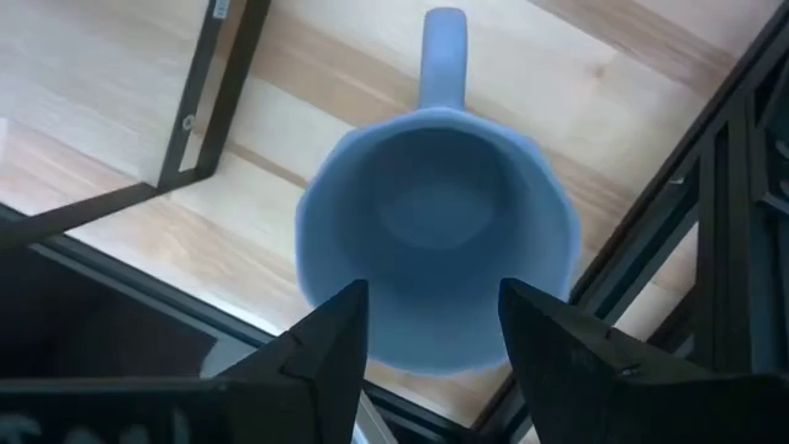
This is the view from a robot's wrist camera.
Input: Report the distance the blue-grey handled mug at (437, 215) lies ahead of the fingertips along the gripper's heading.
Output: 91 mm
